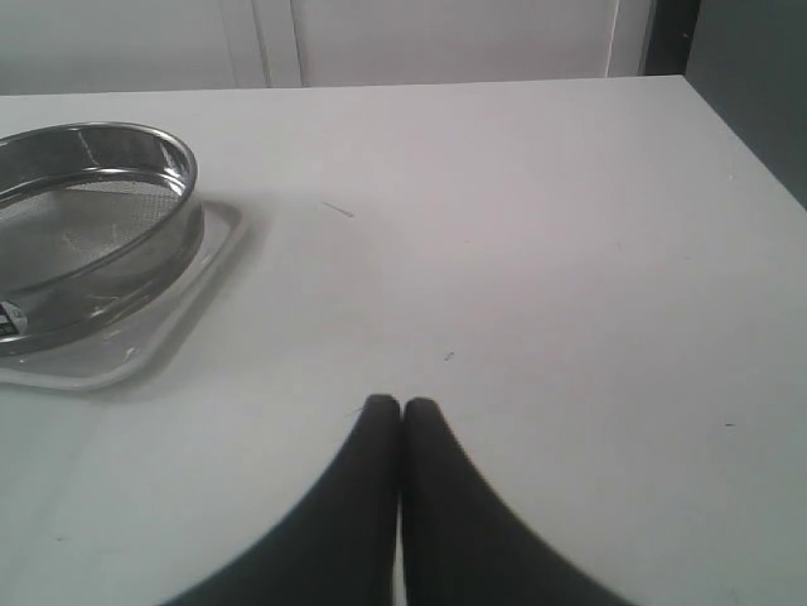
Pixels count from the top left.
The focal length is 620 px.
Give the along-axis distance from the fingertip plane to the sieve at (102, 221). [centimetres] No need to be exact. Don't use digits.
Thirty-six centimetres
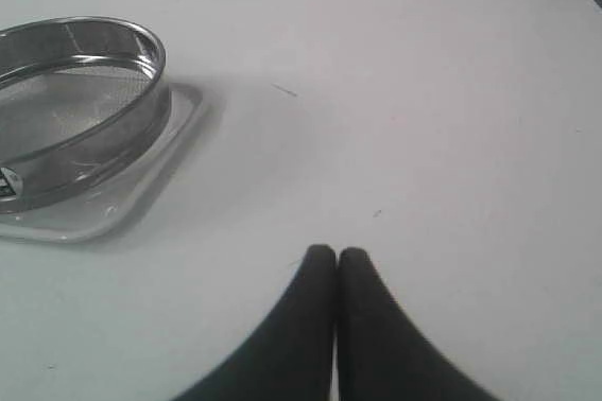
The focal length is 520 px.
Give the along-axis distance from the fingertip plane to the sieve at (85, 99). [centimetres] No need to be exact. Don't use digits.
Thirty-six centimetres
